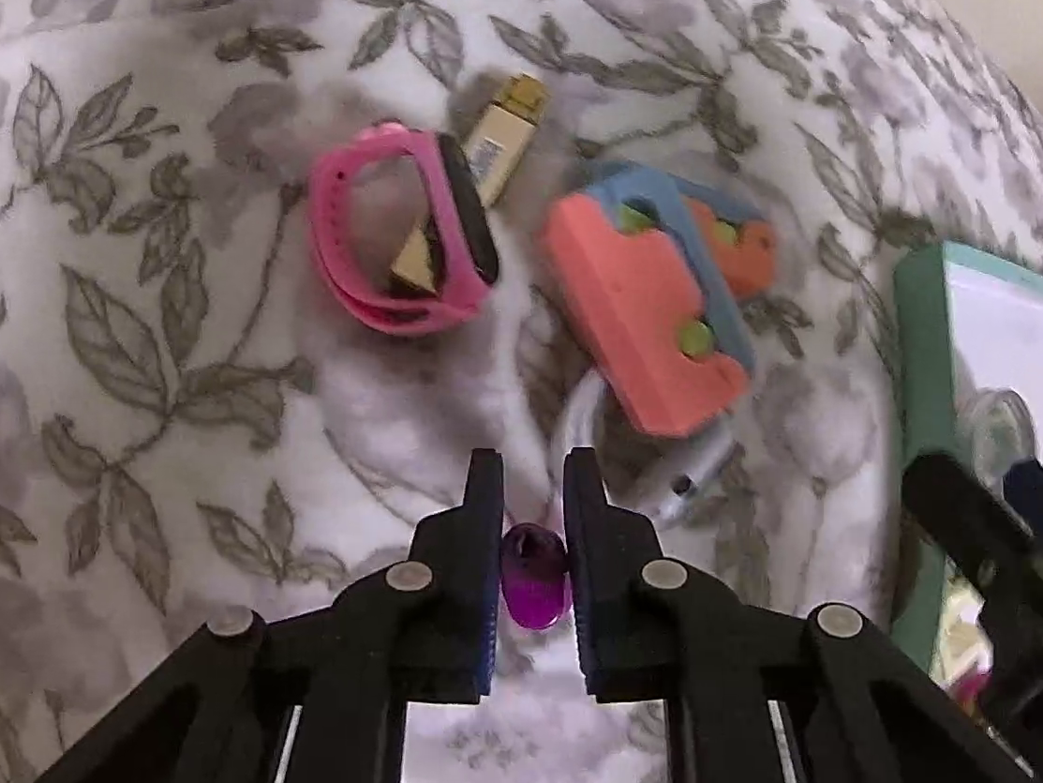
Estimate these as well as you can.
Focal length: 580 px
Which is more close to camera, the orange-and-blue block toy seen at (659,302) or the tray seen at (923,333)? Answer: The orange-and-blue block toy
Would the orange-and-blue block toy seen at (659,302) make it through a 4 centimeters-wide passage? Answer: No
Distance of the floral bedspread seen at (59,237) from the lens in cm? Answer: About 14.5 centimeters
